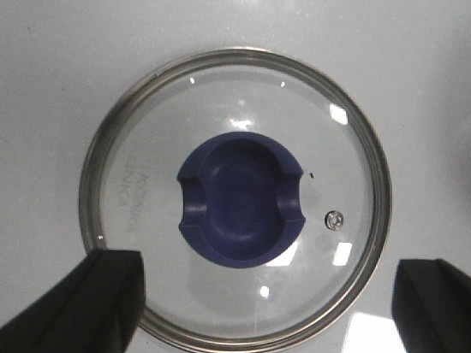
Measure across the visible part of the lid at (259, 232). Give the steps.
Actual size ≈ 17.3 cm
Endpoints: (149, 75), (326, 326)
Size in pixels = √((326 - 149)² + (326 - 75)²) = 307 px
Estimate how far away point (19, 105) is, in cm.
23.5
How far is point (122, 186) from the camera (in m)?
0.237
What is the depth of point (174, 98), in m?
0.241
